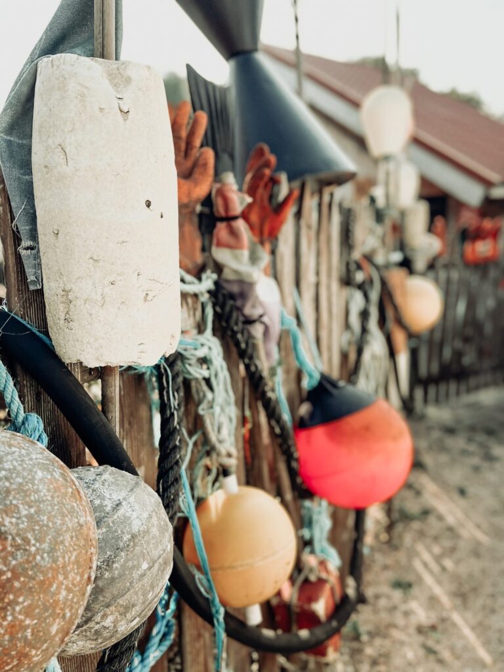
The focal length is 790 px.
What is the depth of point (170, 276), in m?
0.841
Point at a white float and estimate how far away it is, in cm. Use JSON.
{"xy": [107, 210], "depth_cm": 79.7}
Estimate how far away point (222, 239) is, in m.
1.112
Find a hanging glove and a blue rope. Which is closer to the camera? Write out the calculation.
Hanging glove: at (191, 180), depth ≈ 104.7 cm
Blue rope: at (307, 331), depth ≈ 141.8 cm
Depths: 104.7 < 141.8
Closer to the camera: hanging glove
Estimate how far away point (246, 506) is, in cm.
105.9
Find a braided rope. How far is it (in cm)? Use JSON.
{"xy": [257, 379], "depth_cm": 120.4}
